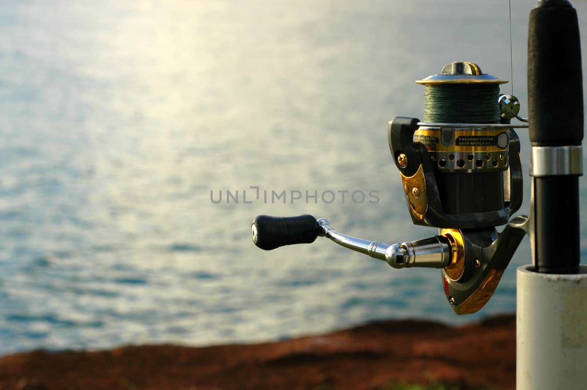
The fishing reel at [446, 189]: how wide?

12.0 centimeters

